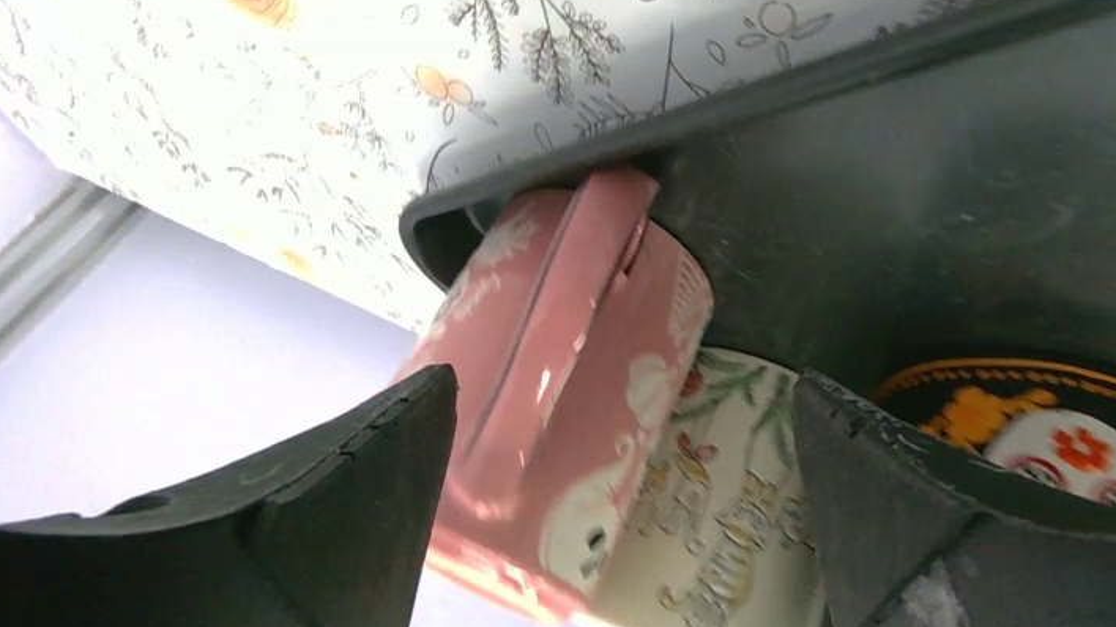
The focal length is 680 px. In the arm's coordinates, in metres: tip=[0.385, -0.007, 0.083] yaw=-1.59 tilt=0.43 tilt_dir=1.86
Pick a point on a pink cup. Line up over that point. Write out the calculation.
Pink cup: at (574, 315)
Where the gripper would land: (728, 156)
Error right in the picture ≈ -0.021 m
Error up in the picture ≈ -0.013 m
Picture right, in the arm's axes = (cos(yaw), sin(yaw)) = (cos(-1.59), sin(-1.59)) = (-0.019, -1.000)
Picture up, in the arm's axes = (-sin(yaw), cos(yaw)) = (1.000, -0.019)
Move = error right × picture right + error up × picture up = -0.021 × (-0.019, -1.000) + (-0.013) × (1.000, -0.019) = (-0.013, 0.021) m
New position = tip + move = (0.385, -0.007) + (-0.013, 0.021) = (0.372, 0.014) m
Distance to move = √((-0.013)² + 0.021²) = 0.025 m
Lined up before moving (within 0.02 m)? 0.025 ≥ 0.02, so no
